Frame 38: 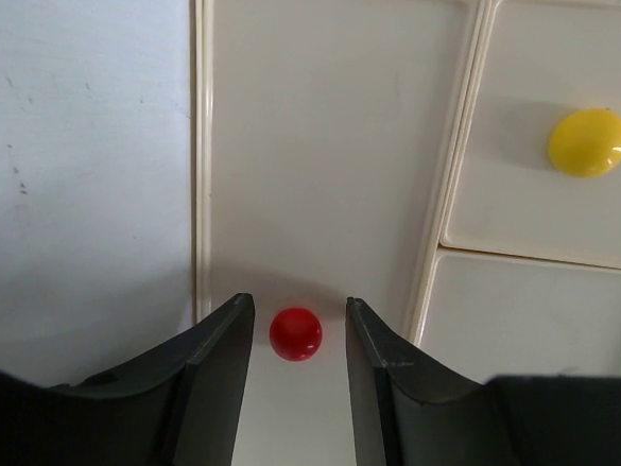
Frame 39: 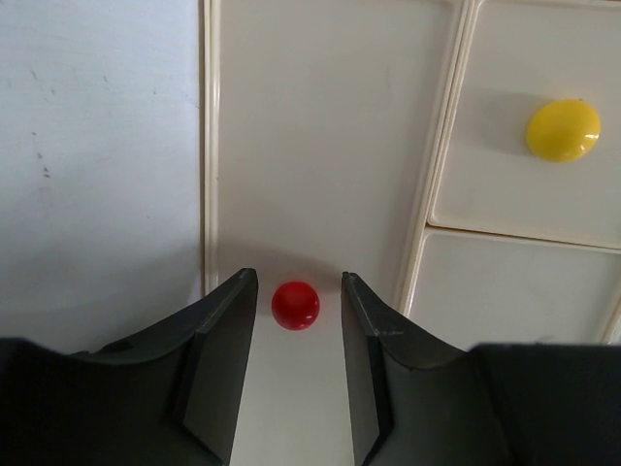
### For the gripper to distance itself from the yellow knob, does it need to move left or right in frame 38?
Left.

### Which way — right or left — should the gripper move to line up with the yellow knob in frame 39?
Right.

